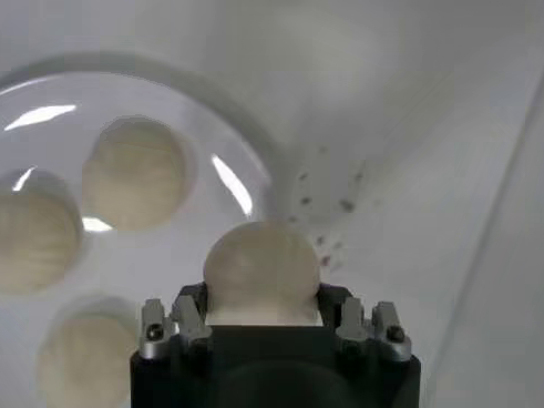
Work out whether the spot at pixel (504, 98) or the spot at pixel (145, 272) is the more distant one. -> spot at pixel (504, 98)
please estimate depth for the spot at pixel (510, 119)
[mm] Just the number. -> 410
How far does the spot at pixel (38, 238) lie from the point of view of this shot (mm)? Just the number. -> 309
